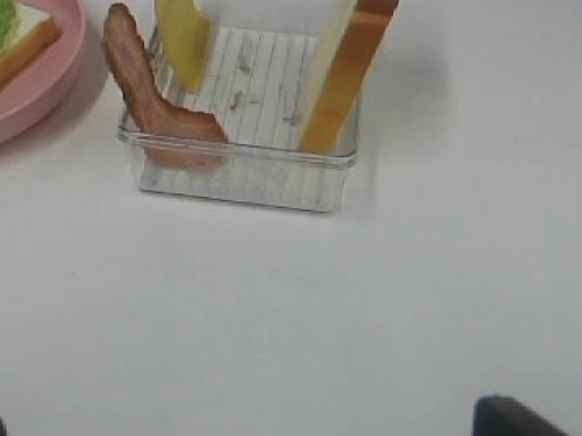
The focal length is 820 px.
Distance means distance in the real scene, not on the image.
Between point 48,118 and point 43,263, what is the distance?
0.391ft

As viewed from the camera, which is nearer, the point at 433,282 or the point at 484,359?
the point at 484,359

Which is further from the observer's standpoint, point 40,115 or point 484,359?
point 40,115

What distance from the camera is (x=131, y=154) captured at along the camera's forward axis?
463 mm

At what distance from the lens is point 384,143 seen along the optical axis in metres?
0.524

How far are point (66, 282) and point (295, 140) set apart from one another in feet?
0.568

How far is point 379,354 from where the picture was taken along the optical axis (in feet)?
1.367

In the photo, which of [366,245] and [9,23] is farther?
[9,23]

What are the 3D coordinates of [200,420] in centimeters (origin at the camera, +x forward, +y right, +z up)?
(38.3, -4.3, -9.6)

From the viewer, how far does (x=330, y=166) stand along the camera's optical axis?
446 millimetres

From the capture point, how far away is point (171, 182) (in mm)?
475

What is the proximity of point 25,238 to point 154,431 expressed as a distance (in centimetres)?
14.4

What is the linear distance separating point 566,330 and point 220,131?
0.214 metres

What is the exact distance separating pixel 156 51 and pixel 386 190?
165 mm

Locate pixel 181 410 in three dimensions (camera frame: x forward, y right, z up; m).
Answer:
(0.387, -0.053, -0.092)

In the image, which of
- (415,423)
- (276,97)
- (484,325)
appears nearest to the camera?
(415,423)

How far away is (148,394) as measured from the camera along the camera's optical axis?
391 mm

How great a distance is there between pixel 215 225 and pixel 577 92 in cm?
26.9

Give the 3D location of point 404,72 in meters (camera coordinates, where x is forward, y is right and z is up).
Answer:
(0.573, 0.077, 0.099)

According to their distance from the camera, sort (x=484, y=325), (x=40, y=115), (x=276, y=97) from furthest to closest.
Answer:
(x=276, y=97), (x=40, y=115), (x=484, y=325)

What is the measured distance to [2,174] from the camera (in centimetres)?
48.3

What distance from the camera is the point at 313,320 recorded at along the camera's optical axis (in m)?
0.428

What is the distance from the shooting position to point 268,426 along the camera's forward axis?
0.384m
